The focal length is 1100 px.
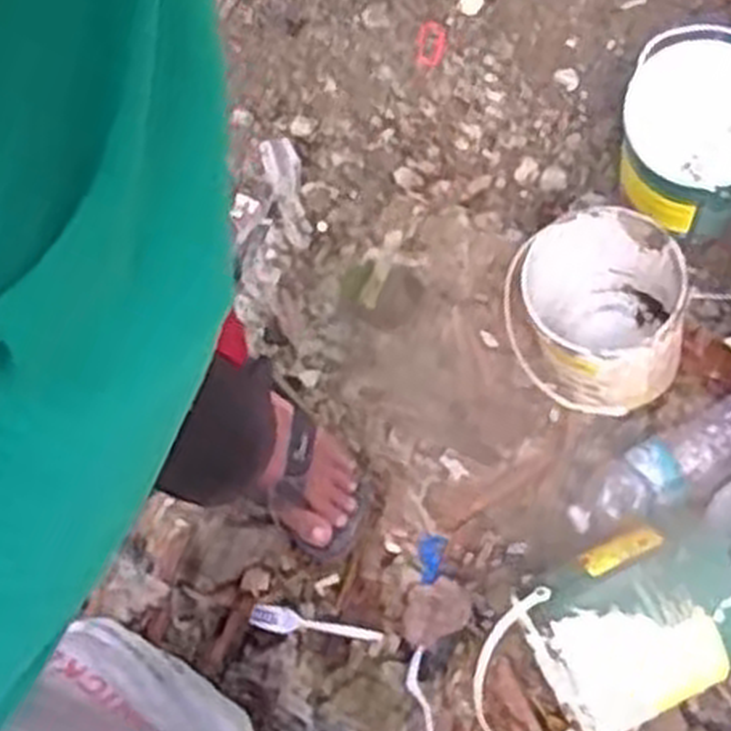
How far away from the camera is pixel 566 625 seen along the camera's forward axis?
1.098 m

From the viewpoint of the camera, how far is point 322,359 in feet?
4.584

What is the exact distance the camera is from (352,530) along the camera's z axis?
4.341 ft

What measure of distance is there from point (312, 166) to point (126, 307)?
1.199 m

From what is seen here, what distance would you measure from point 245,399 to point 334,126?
0.597 m

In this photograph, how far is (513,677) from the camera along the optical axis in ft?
4.089

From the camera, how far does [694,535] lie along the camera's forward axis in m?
1.141

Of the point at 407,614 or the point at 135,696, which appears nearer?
the point at 135,696

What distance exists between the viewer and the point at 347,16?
1.523 meters

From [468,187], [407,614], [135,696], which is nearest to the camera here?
[135,696]

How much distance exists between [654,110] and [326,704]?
76.0 cm

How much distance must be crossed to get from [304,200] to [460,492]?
441mm

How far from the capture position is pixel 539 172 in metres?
1.442

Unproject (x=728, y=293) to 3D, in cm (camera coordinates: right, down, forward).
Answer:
(45.3, -9.1, 136.1)

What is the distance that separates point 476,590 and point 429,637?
0.072m

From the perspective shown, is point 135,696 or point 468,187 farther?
point 468,187

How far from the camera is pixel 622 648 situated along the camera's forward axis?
109.1 cm

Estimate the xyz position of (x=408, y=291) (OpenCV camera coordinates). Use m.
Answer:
(0.057, -0.097, 1.418)

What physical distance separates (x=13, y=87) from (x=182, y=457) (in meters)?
0.787

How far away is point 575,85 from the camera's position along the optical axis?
4.829 ft

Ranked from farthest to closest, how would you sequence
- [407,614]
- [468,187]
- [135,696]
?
[468,187] → [407,614] → [135,696]

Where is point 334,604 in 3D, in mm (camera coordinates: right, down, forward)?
(-33, 270, 1309)
